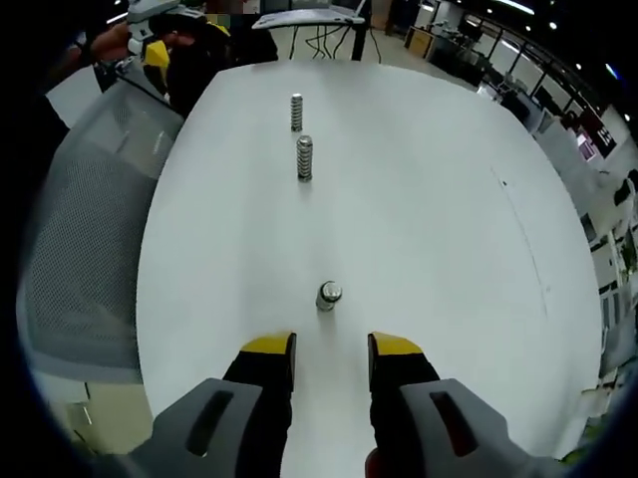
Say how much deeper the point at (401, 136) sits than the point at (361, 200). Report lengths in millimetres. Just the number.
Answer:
59
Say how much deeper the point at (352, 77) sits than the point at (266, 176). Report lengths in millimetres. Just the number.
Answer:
146
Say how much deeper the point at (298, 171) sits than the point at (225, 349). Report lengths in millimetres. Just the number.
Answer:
69
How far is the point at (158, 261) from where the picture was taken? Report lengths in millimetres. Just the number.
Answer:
180
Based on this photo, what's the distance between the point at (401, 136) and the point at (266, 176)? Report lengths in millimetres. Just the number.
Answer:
216
